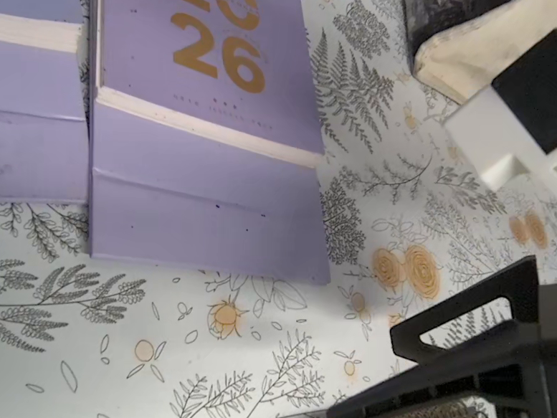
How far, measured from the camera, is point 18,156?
20.6 cm

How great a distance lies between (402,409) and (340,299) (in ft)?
0.443

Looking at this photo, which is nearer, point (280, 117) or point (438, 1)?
point (280, 117)

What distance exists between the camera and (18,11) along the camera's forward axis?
21.8 cm

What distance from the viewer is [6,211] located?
19.7 cm

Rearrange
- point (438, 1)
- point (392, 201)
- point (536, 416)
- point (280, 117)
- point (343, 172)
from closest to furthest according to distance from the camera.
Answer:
1. point (536, 416)
2. point (280, 117)
3. point (343, 172)
4. point (392, 201)
5. point (438, 1)

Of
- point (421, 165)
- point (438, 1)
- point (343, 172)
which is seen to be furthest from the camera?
point (438, 1)

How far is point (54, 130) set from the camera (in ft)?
0.724

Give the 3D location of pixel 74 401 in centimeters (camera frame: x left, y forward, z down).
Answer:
(8.5, 18.7, 7.5)

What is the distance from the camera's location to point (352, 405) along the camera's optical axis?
182mm

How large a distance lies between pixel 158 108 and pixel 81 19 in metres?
0.053

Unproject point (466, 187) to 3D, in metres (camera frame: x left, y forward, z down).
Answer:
(-0.168, 0.463, -0.016)

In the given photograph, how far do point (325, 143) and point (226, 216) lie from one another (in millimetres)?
116

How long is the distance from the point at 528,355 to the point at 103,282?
168 mm

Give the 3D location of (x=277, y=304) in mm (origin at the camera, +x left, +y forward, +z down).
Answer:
(2, 274, 52)

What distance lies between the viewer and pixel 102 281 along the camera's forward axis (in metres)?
0.213

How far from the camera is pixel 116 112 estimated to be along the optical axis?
9.51 inches

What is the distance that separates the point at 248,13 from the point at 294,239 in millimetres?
144

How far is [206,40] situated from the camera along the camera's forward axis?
0.292 meters

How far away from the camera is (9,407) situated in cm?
17.2

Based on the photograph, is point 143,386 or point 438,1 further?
point 438,1

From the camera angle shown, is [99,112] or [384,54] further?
[384,54]

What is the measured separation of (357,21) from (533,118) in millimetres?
297
